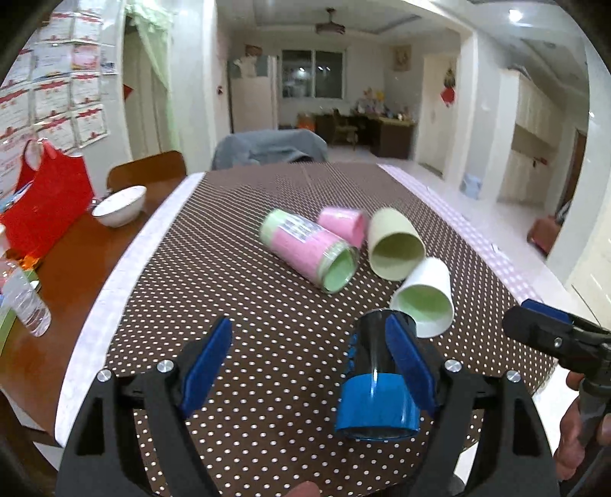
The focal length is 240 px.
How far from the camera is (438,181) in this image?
9.361 ft

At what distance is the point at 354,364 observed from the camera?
0.167 m

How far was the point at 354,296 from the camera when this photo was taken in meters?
0.289

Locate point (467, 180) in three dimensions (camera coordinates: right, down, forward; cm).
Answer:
(217.5, -101.6, 252.0)

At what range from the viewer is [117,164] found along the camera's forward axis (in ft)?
3.182

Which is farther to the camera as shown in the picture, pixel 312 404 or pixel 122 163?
pixel 122 163

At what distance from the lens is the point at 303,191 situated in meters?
0.549

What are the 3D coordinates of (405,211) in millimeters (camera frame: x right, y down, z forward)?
(217, -96, 479)

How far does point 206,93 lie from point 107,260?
208.7 cm

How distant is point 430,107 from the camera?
2.925 meters

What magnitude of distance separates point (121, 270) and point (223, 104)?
2968 mm

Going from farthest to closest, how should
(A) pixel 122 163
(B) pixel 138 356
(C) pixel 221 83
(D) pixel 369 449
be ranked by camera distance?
(C) pixel 221 83 > (A) pixel 122 163 > (B) pixel 138 356 > (D) pixel 369 449

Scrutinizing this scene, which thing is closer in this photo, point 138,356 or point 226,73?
point 138,356

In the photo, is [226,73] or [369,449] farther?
[226,73]

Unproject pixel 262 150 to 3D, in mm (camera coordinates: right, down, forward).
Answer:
(-185, -444, 907)

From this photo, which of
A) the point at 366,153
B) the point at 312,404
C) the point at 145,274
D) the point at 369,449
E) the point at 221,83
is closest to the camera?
the point at 369,449

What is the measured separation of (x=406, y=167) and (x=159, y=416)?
3858 mm

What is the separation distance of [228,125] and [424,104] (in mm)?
3094

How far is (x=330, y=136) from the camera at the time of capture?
405.7 centimetres

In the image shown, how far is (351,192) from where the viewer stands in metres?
0.551

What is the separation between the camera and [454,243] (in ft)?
1.257

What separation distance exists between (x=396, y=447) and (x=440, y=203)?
22.14 inches

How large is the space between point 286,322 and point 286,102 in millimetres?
4948
